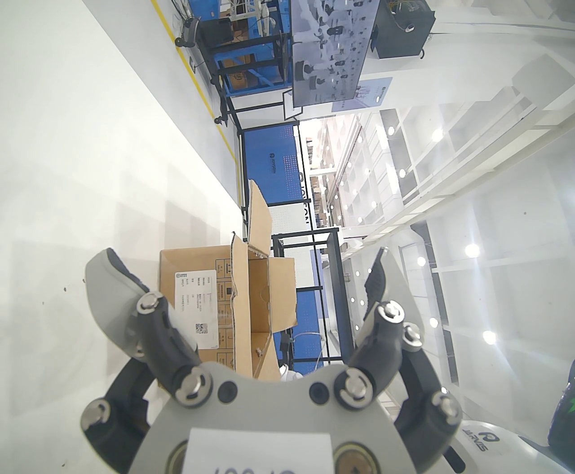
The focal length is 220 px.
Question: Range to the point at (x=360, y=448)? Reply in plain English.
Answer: The point at (x=360, y=448) has a depth from the camera of 48 mm.

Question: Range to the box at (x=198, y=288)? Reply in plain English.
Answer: The box at (x=198, y=288) has a depth from the camera of 364 mm.

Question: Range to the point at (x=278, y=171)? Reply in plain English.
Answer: The point at (x=278, y=171) has a depth from the camera of 3641 mm.

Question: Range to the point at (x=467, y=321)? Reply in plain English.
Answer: The point at (x=467, y=321) has a depth from the camera of 3939 mm.

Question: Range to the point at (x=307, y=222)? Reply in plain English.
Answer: The point at (x=307, y=222) has a depth from the camera of 3479 mm.

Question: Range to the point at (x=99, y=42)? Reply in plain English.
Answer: The point at (x=99, y=42) has a depth from the camera of 263 mm.

